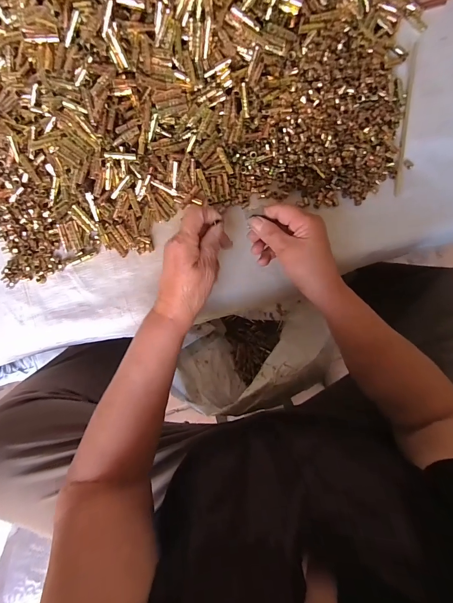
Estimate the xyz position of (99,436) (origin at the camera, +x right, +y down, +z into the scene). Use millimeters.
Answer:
(-134, 142, 342)

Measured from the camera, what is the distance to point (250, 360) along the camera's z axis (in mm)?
710

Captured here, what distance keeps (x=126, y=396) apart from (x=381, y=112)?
48.6 cm

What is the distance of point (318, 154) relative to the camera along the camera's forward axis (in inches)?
17.44

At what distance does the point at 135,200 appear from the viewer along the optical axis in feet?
1.492

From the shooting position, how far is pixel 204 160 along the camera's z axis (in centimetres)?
46.0

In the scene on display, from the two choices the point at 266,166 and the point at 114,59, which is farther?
the point at 266,166

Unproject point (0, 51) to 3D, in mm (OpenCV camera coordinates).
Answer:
(-304, -337, 438)

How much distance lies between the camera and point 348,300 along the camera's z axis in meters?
0.379

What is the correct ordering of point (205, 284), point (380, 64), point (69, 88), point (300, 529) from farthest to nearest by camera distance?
1. point (380, 64)
2. point (69, 88)
3. point (205, 284)
4. point (300, 529)

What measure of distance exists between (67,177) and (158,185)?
0.119 meters

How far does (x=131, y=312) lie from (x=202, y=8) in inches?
14.95

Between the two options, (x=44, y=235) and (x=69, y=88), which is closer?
(x=69, y=88)

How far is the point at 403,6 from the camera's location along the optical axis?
461 millimetres

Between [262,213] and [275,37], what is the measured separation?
0.219m

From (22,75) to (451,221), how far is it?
2.057ft

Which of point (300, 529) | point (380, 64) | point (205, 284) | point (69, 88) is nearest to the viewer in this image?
point (300, 529)

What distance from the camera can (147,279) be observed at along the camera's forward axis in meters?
0.460

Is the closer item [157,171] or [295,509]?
[295,509]

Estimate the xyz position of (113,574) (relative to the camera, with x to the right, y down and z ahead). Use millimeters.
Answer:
(-83, 201, 239)

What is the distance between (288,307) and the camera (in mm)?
618

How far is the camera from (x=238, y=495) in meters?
0.314

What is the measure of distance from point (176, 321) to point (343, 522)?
24.0cm
